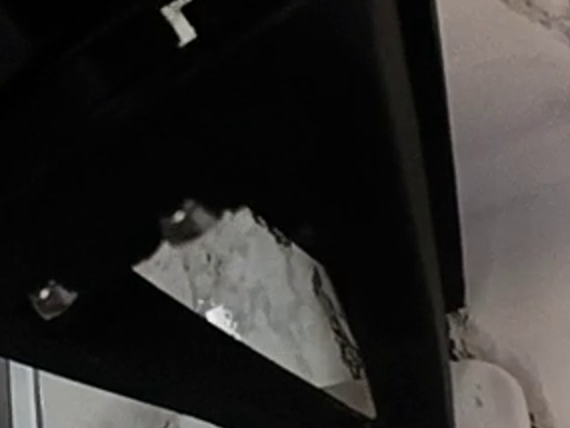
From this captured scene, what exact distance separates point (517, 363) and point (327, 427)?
0.059 meters

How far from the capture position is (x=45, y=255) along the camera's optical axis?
0.071 metres

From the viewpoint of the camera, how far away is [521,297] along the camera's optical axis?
0.473 feet

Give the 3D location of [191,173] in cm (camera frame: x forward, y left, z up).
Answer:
(6.3, 0.9, 0.4)

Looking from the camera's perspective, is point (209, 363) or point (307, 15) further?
point (209, 363)

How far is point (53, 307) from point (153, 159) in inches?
1.06

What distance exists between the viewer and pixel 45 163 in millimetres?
62

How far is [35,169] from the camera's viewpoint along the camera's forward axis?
6.3cm

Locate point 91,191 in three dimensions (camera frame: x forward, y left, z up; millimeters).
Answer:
(65, 19, 2)

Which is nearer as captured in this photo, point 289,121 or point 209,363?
point 289,121

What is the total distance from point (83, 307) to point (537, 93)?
0.437ft

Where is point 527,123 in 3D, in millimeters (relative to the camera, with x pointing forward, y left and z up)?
(167, -61, 24)

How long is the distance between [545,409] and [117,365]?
0.294ft

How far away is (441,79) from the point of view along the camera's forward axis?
11.8 centimetres

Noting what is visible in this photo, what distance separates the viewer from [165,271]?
0.179 m

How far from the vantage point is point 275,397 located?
9.3 centimetres

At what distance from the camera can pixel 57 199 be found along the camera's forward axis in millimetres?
65

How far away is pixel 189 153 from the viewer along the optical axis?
61 millimetres

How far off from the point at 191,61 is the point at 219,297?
0.386ft

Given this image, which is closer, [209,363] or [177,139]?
[177,139]
